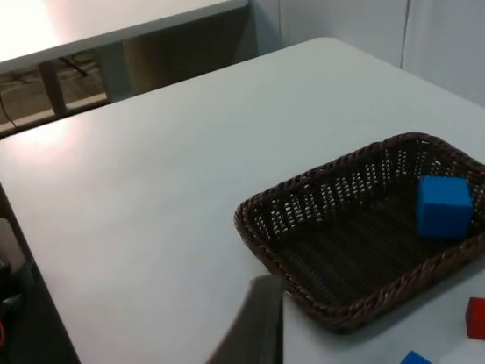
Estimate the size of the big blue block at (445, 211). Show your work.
Physical size ≈ 6.8 cm
Edge pixels: (445, 177), (445, 238)
Size in pixels = 238 − 177 = 61 px
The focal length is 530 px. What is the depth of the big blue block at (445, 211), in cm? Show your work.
Distance = focal length × physical size ÷ size in pixels = 530 × 6.8 ÷ 61 = 59.1 cm
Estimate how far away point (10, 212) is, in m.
0.712
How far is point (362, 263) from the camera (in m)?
0.587
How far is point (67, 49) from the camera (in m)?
1.148
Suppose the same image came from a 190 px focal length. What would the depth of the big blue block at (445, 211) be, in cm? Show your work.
Distance = focal length × physical size ÷ size in pixels = 190 × 6.8 ÷ 61 = 21.2 cm
